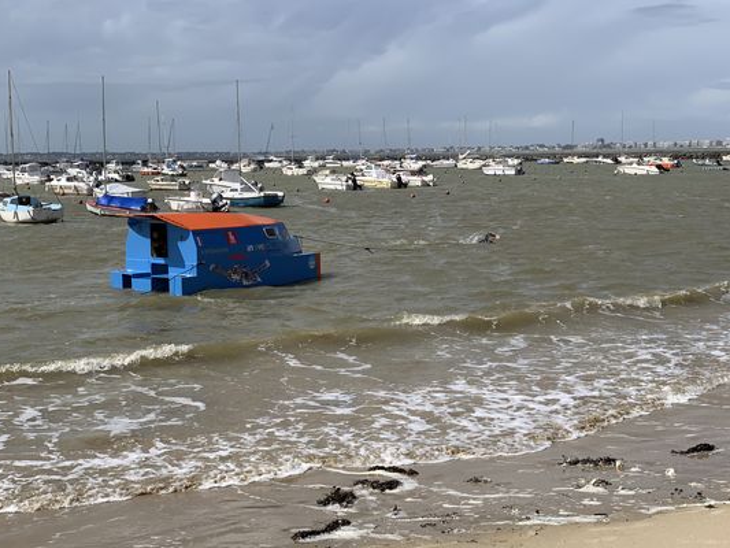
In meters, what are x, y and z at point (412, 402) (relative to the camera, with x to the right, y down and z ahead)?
(0.70, 1.87, 13.51)

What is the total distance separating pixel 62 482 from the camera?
32.7 feet

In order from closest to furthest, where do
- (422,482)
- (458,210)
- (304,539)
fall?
(304,539), (422,482), (458,210)

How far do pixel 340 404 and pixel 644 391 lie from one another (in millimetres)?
4713

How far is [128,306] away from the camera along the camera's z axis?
2246 cm

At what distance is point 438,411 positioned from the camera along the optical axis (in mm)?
12991

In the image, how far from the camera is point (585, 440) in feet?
37.8

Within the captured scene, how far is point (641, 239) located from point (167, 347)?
2752 cm

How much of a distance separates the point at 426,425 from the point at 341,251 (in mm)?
23665

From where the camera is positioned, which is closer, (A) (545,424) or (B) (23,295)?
(A) (545,424)

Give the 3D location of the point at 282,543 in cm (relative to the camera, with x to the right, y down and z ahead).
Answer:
(-72, 235, 805)

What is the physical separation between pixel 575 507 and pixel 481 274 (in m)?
20.2

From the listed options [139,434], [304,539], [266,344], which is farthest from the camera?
[266,344]

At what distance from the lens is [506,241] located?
1548 inches

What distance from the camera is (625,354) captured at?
17156mm

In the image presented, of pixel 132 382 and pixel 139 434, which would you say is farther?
pixel 132 382

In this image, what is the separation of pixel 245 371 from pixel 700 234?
3042 centimetres

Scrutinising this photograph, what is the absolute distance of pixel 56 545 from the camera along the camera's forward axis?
8107 millimetres

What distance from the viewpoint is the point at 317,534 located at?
8.20 metres

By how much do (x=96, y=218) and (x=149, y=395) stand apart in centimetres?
4584

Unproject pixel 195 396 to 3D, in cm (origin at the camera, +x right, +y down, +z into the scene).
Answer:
(-259, 187, 1403)

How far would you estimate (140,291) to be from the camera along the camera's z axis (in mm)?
24364

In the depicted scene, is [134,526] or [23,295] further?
[23,295]
